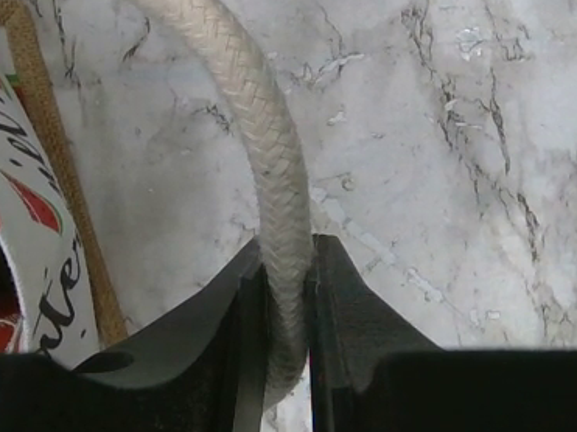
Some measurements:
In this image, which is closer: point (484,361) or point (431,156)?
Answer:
point (484,361)
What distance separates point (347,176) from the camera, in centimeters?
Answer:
27.1 cm
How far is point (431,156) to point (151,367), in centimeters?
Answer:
21.4 cm
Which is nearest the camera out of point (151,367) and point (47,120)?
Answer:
point (151,367)
